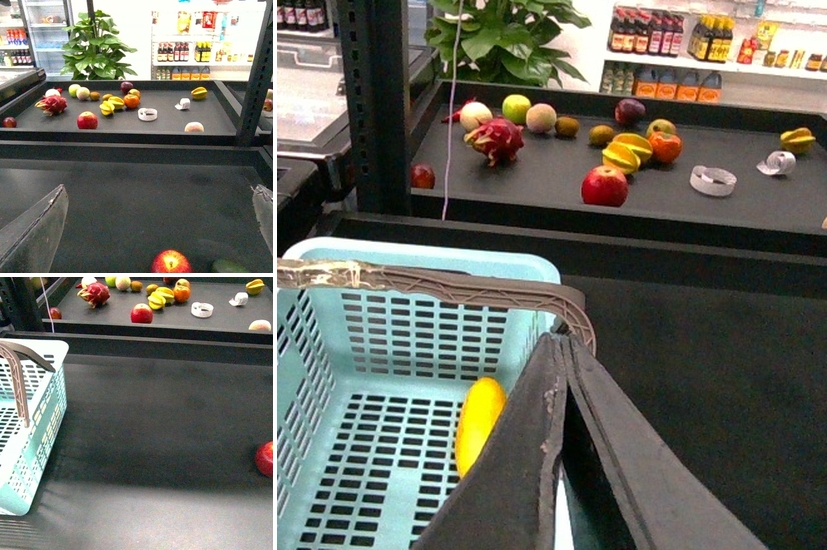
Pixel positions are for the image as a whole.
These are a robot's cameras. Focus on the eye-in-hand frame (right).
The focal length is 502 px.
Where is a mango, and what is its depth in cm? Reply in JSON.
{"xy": [479, 421], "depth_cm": 52.1}
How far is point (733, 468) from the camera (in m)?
0.57
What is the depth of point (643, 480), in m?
0.06
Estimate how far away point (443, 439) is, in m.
0.57
